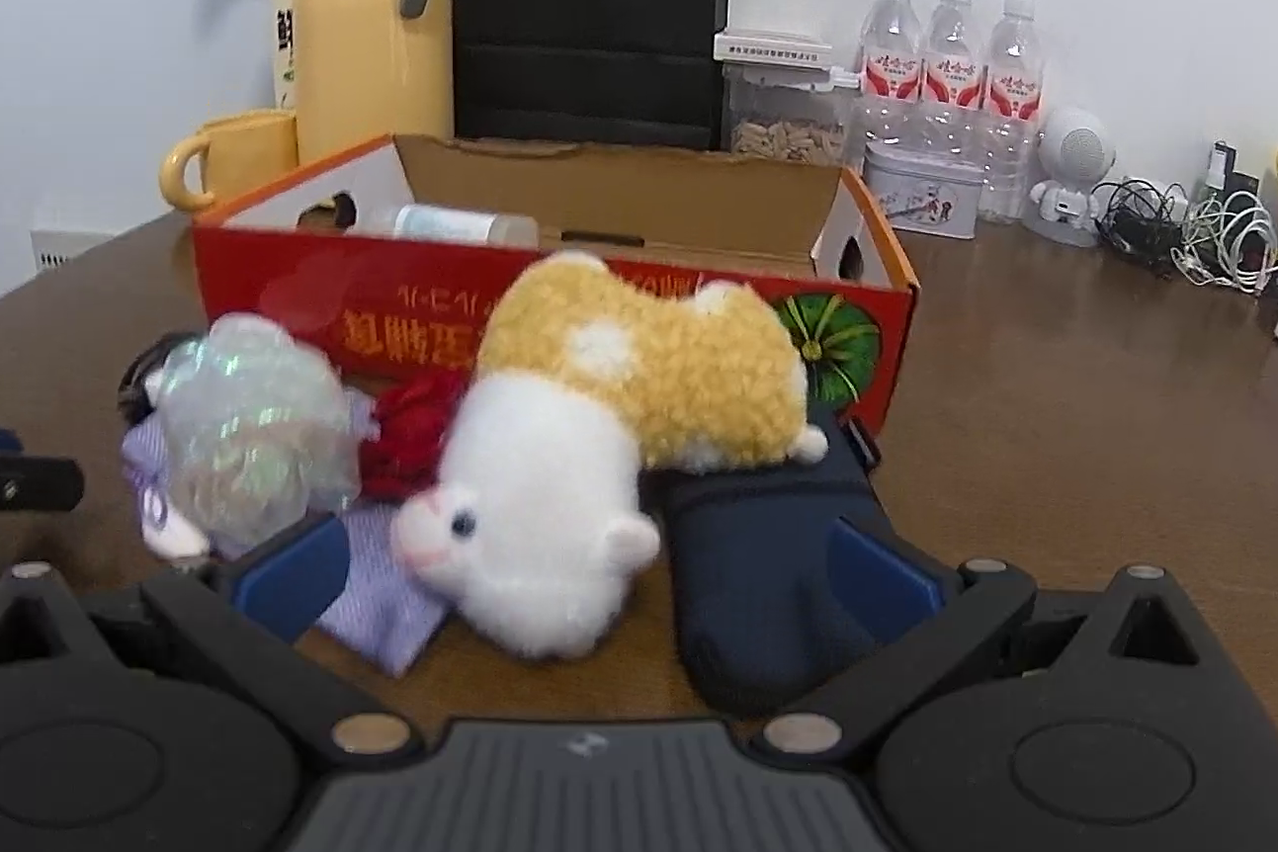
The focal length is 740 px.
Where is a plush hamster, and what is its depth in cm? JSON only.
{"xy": [531, 530], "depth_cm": 17.2}
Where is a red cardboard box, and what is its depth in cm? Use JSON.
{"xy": [674, 217], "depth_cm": 49.9}
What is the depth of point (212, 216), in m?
0.330
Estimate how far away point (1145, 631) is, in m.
0.069
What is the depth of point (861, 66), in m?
0.634
